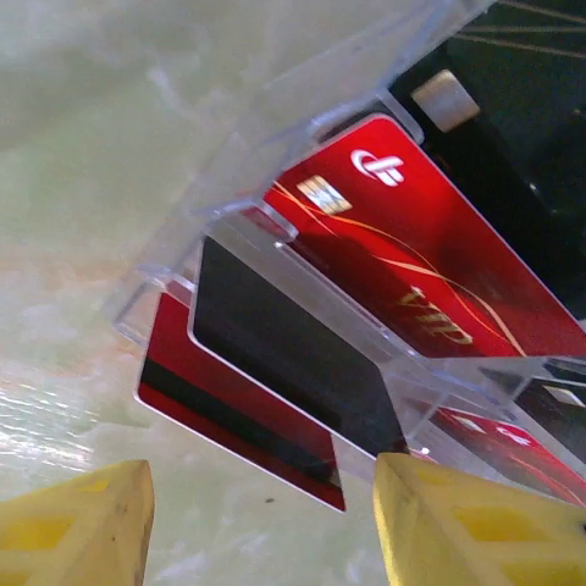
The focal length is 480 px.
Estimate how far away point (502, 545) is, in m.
0.060
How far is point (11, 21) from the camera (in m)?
0.143
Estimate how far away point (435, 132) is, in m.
0.098
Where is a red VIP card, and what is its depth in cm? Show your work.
Position in the image: (187, 385)
Edges: (150, 342), (341, 509)
Size in pixels = sqrt((341 - 150)^2 + (509 - 342)^2) = 254 px
Physical size ≈ 8.5 cm
Distance = focal length * physical size / size in pixels = 480 * 8.5 / 254 = 16.1 cm
